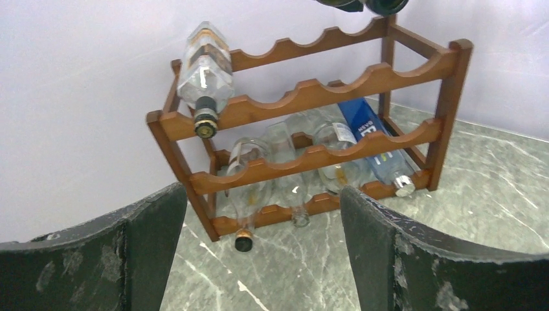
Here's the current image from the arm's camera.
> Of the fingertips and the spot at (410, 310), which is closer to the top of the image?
the fingertips
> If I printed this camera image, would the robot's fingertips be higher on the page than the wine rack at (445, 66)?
no
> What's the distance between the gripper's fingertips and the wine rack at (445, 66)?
35.1 cm
